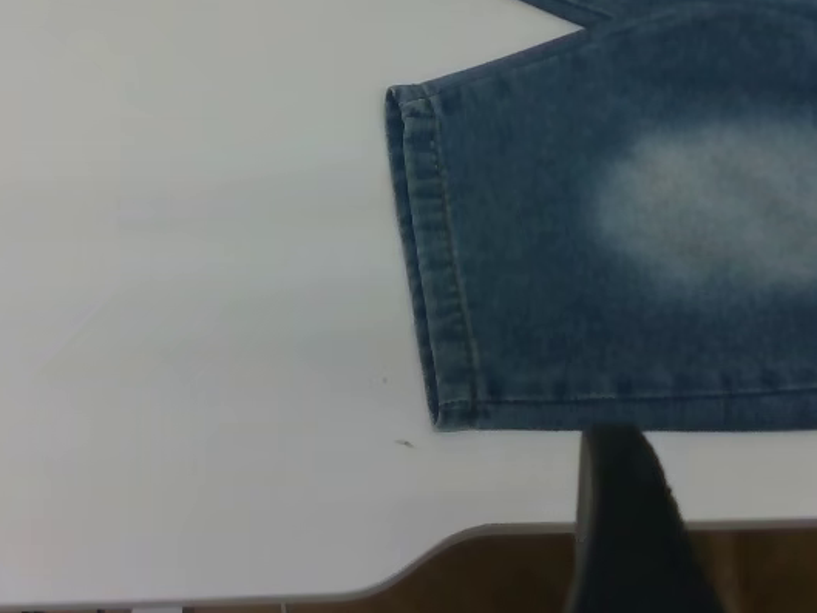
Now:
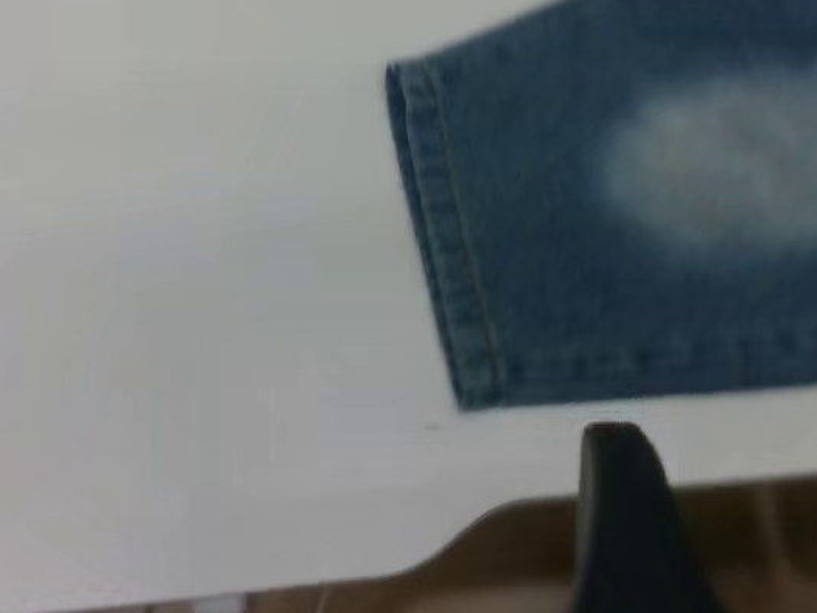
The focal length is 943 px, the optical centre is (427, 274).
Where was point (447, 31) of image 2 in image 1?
[448, 61]
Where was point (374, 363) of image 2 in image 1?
[351, 375]
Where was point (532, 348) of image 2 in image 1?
[513, 370]
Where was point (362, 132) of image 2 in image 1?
[357, 149]
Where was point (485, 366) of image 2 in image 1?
[464, 384]
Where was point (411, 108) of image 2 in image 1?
[409, 131]
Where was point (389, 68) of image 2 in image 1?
[390, 92]
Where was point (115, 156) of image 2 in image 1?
[107, 156]
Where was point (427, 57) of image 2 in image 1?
[427, 83]
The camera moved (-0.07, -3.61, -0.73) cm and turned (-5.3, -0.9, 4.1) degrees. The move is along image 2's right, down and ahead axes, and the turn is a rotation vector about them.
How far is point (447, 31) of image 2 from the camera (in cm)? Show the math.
Match in image 1: (448, 61)
Lens distortion: small
Without the rotation = (448, 61) rotated by (5.3, 0.9, -4.1) degrees = (445, -34)
Shift in y = -34 − 31 = -65 px
Pixels from centre = -34 − 274 = -308 px
Depth = (focal length × move down − pixels from centre × move ahead) / shift = (943 × (-3.61) − (-308) × (-0.73)) / (-65) = (-3404.23 − 224.84) / (-65) = -3629.07 / (-65) = 55.8 cm
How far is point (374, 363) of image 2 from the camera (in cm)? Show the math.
Match in image 1: (351, 375)
Lens distortion: small
Without the rotation = (351, 375) rotated by (5.3, 0.9, -4.1) degrees = (371, 292)
Shift in y = 292 − 363 = -71 px
Pixels from centre = 292 − 274 = 18 px
Depth = (focal length × move down − pixels from centre × move ahead) / shift = (943 × (-3.61) − 18 × (-0.73)) / (-71) = (-3404.23 − (-13.14)) / (-71) = -3391.09 / (-71) = 47.8 cm
